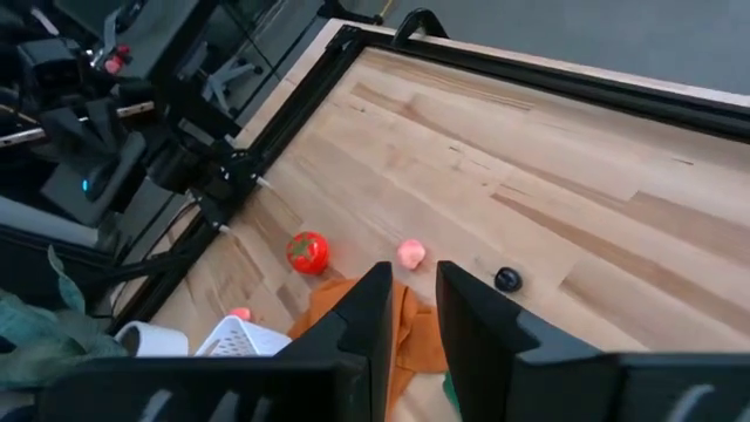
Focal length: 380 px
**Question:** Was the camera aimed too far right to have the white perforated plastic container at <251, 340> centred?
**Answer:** yes

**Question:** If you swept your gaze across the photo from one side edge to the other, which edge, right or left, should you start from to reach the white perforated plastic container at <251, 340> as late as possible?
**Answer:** right

